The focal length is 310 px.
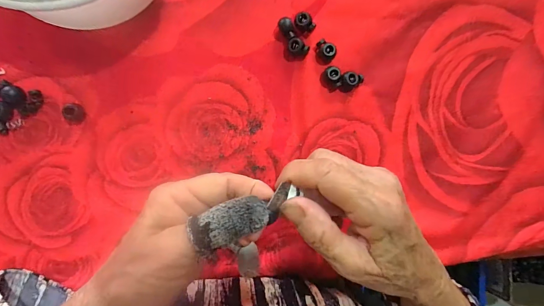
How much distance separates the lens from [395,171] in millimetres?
285

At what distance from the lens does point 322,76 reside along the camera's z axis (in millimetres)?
281

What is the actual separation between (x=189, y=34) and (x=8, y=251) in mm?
236

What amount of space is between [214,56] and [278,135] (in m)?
0.090

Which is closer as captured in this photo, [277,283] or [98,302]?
[98,302]

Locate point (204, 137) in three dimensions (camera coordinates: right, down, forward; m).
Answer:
(-0.060, -0.014, 0.276)

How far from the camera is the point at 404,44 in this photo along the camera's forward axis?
0.289 metres

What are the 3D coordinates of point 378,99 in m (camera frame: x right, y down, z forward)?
(0.099, -0.049, 0.288)

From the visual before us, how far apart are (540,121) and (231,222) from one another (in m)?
0.312

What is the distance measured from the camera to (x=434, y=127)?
29.1 cm

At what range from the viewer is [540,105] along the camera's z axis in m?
0.297

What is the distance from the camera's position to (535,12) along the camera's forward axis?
0.982 ft

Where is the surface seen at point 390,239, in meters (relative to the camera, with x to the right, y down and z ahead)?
(0.067, 0.049, 0.177)

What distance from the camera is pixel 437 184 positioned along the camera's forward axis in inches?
11.42

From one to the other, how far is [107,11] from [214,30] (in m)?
0.085

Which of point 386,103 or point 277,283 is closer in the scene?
point 277,283

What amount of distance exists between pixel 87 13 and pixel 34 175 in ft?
0.459

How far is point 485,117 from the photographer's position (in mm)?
294

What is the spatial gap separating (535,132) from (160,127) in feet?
1.149

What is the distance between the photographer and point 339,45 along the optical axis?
285 mm
